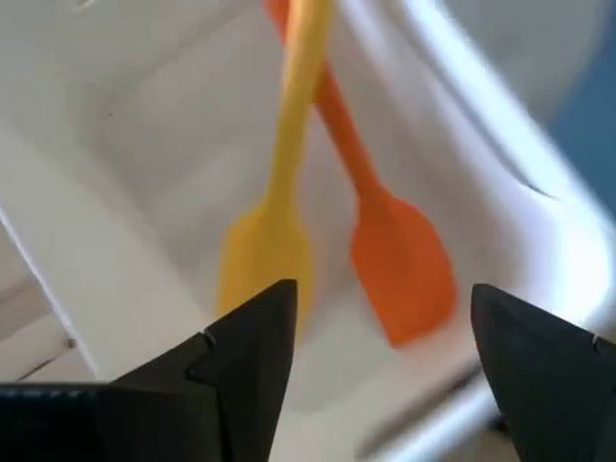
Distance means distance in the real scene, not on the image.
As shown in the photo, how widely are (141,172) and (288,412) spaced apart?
5.03 inches

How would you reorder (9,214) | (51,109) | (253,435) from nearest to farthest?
(253,435) < (9,214) < (51,109)

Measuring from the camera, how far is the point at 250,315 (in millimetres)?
87

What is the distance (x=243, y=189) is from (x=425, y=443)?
0.422 ft

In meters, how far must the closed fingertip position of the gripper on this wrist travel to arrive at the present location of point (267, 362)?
0.04

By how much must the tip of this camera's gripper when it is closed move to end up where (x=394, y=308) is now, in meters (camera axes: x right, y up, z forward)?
(0.017, -0.013, 0.068)

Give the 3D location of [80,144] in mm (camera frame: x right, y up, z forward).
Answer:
(-97, 37, 187)

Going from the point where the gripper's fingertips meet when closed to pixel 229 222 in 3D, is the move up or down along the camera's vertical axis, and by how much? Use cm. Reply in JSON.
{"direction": "up", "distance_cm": 2.4}

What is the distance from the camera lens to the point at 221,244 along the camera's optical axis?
19.1 centimetres

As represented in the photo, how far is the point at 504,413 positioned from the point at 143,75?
7.82 inches

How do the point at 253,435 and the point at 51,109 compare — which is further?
the point at 51,109

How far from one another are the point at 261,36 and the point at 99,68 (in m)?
0.07

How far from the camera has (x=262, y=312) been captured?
0.09 metres

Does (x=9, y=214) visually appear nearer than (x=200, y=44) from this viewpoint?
Yes

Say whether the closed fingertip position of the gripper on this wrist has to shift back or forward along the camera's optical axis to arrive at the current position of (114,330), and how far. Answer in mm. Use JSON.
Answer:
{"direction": "forward", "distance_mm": 24}

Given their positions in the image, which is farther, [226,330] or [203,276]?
[203,276]

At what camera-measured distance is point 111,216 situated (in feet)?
0.57

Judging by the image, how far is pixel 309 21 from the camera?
0.14 meters

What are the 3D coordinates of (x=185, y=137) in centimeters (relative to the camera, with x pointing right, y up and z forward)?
(-5.6, 4.3, 19.9)

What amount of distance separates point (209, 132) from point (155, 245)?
0.187 feet

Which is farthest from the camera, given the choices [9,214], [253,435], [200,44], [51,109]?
[200,44]

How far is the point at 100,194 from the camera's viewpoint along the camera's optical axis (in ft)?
0.58

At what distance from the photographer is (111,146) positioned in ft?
0.65

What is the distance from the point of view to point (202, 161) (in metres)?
0.20

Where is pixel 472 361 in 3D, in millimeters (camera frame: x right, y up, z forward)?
(73, -58, 177)

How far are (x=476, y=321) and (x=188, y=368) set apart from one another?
6.8cm

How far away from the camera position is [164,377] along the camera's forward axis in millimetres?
63
